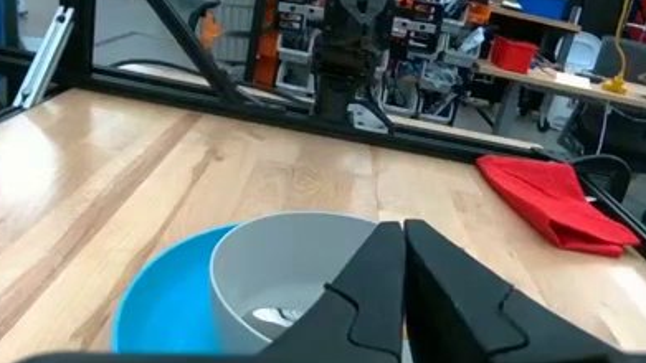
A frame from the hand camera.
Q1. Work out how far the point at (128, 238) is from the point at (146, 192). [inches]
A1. 3.3 in

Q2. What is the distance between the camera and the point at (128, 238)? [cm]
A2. 42.6 cm

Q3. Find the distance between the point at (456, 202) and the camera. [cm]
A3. 61.2 cm

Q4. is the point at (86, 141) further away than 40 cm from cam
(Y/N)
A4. Y

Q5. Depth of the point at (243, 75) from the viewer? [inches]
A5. 105.3 in

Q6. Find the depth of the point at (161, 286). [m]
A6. 0.337 m

